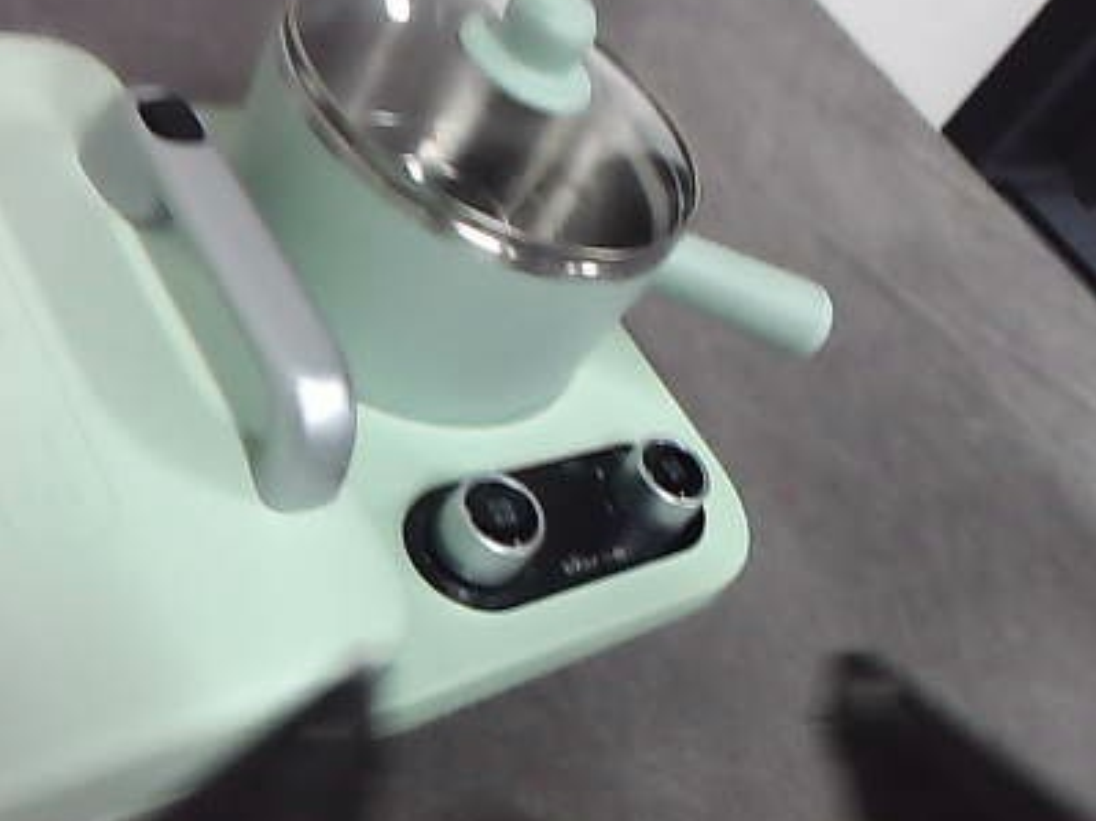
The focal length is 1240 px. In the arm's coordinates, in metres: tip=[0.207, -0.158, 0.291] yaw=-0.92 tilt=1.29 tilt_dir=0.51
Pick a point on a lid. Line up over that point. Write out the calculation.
Lid: at (465, 86)
Spot straight below the gripper: below the image
Offset right in the image ≈ -0.011 m
Offset up in the image ≈ 0.305 m
Image right, in the arm's axes = (cos(yaw), sin(yaw)) = (cos(-0.92), sin(-0.92)) = (0.606, -0.796)
Image up, in the arm's axes = (-sin(yaw), cos(yaw)) = (0.796, 0.606)
Move = offset right × image right + offset up × image up = -0.011 × (0.606, -0.796) + 0.305 × (0.796, 0.606) = (0.236, 0.194) m
Goal = tip + move = (0.207, -0.158) + (0.236, 0.194) = (0.443, 0.036) m
Length of the move = √(0.236² + 0.194²) = 0.306 m
Lined up already (within 0.02 m)? 0.306 ≥ 0.02, so no
